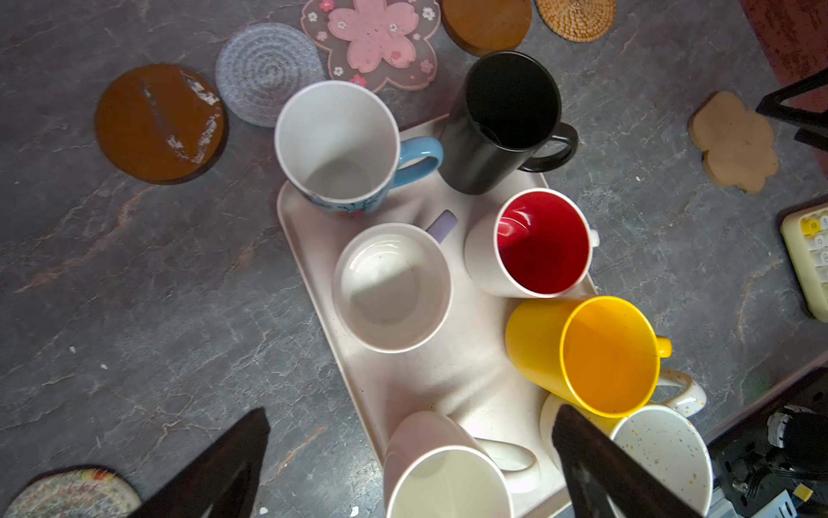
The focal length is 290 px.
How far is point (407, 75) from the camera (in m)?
0.321
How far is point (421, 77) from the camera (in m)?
0.323
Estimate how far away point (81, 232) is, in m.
0.263
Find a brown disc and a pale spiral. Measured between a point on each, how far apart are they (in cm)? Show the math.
Brown disc: at (159, 123), depth ≈ 27.3 cm
Pale spiral: at (268, 74), depth ≈ 29.7 cm
Gap across the image ≈ 10.8 cm
Depth gap = 29.7 − 27.3 = 2.4 cm
Distance = √(gap across the image² + depth gap²) = √(10.8² + 2.4²) = 11.1 cm
